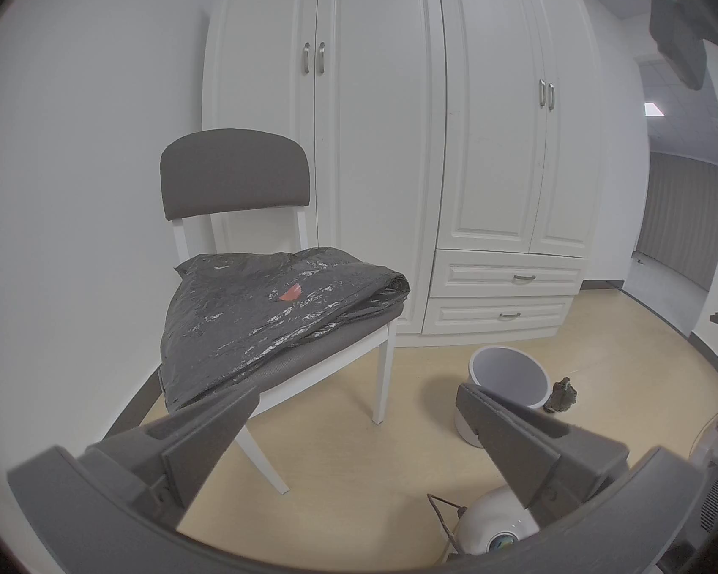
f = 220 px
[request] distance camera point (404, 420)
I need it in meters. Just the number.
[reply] 0.621
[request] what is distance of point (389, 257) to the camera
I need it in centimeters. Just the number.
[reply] 73.8
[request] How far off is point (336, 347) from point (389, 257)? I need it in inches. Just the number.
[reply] 19.1
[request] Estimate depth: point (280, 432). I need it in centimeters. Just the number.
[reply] 56.7
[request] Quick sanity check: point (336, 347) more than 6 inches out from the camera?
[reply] Yes.
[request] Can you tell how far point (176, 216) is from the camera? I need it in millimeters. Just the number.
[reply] 384
